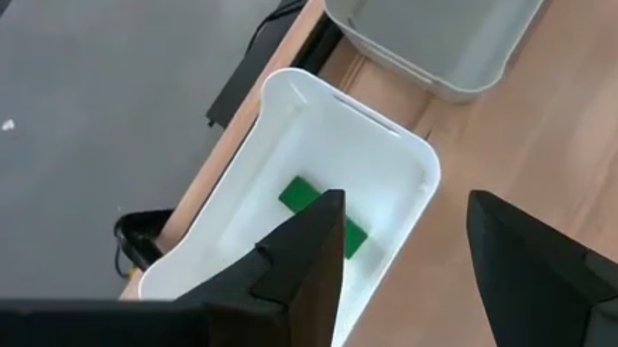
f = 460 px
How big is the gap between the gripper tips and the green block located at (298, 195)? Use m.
0.27
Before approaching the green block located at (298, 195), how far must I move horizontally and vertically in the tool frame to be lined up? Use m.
0.07 to the left, 0.12 down
